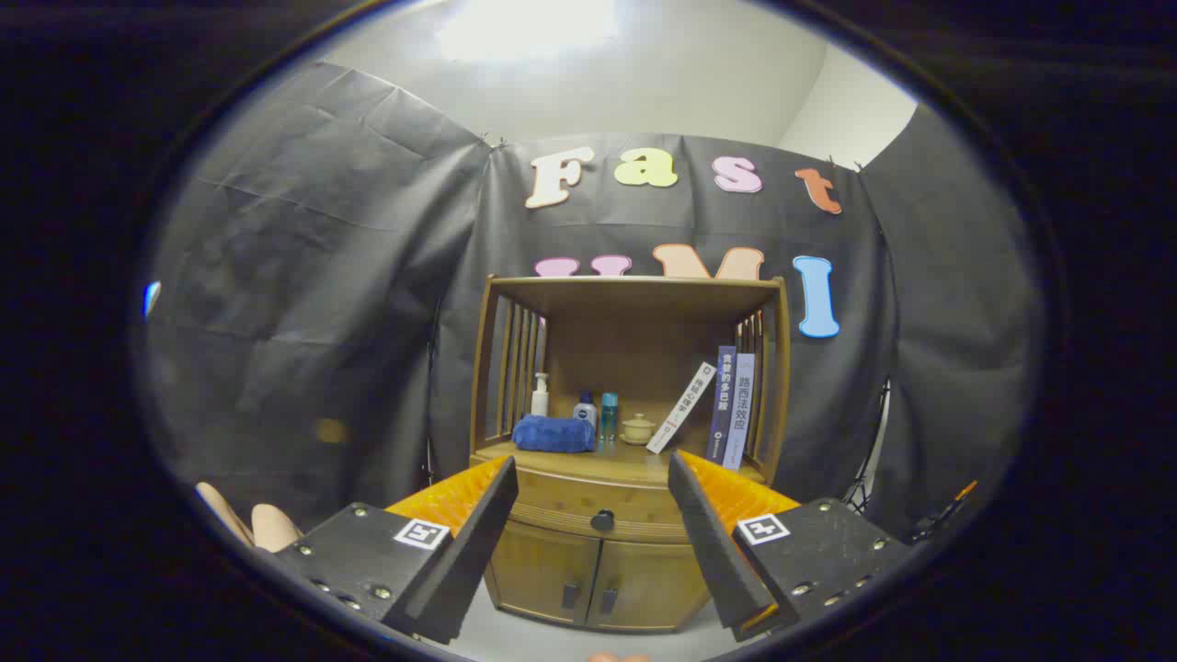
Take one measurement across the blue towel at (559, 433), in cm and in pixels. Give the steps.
True size ≈ 16.3 cm
Endpoints: (514, 431), (593, 436)
Apparent size = √((593 - 514)² + (436 - 431)²) = 79 px
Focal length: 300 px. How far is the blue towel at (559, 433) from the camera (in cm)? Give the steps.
Depth = focal length × true size / apparent size = 300 × 16.3 / 79 = 61.9 cm
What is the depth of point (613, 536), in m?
0.42
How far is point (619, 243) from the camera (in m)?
0.93
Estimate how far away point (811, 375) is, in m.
0.74
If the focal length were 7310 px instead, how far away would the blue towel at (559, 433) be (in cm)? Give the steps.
Depth = focal length × true size / apparent size = 7310 × 16.3 / 79 = 1508.3 cm
